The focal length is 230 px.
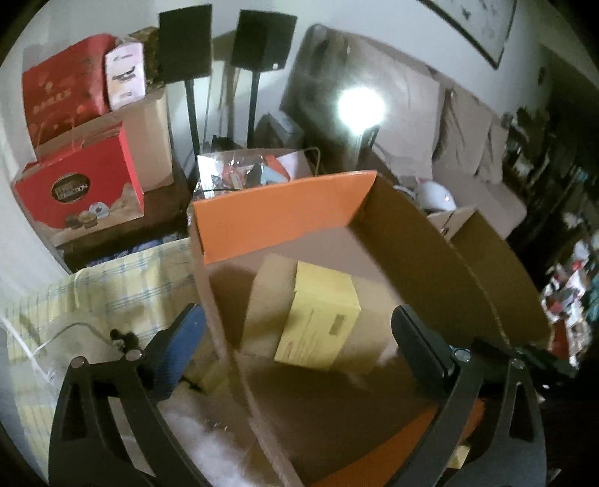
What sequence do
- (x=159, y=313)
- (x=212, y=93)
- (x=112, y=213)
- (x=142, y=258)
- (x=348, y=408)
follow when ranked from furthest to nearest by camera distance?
1. (x=212, y=93)
2. (x=112, y=213)
3. (x=142, y=258)
4. (x=159, y=313)
5. (x=348, y=408)

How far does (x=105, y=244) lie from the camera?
439 millimetres

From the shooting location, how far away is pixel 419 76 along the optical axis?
2.362 ft

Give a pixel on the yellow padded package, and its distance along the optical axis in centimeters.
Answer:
(318, 318), 15.3 centimeters

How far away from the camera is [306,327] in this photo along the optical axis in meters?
0.155

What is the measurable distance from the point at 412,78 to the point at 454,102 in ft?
1.255

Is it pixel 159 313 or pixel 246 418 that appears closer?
pixel 246 418

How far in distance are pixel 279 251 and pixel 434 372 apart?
9.55 inches

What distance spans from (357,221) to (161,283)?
0.285 meters

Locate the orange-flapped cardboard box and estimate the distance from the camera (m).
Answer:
(285, 214), 0.263 m

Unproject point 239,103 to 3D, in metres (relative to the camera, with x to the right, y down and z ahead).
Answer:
(-0.239, -0.571, 0.817)

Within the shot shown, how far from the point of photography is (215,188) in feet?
1.752

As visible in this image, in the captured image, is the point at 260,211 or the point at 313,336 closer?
the point at 313,336

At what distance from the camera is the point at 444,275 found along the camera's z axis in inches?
9.44

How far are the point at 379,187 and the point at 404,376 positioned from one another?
0.242 meters

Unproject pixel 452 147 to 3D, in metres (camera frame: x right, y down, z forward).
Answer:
(0.858, -0.526, 1.001)

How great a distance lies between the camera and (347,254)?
310mm

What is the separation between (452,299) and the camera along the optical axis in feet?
0.758

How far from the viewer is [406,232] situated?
0.281 metres
